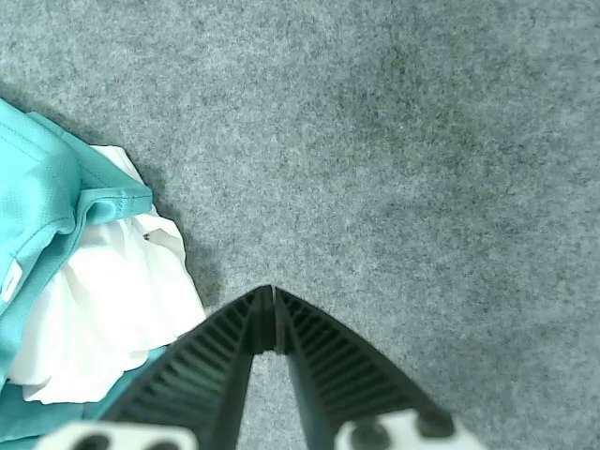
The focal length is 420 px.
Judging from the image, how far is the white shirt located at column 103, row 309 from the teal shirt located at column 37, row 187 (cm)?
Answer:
About 6.5 cm
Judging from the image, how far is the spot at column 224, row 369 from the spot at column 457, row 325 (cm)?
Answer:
About 18.8 cm
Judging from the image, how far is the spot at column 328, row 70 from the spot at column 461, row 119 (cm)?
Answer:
About 7.6 cm
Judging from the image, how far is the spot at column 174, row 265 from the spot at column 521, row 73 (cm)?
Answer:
About 20.8 cm
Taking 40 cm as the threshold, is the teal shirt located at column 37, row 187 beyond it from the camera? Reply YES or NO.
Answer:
NO
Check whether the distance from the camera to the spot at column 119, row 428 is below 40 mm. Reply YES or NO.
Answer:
NO
